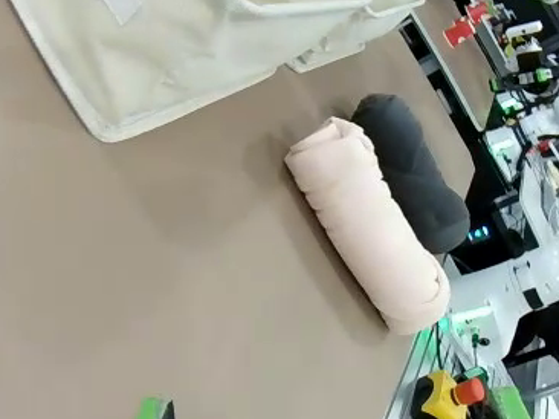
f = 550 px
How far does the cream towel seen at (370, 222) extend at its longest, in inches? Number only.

8.4

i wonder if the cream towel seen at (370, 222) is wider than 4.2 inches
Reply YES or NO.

NO

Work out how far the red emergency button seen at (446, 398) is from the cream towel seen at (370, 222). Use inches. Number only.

16.8

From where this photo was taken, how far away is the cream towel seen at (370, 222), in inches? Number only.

19.6

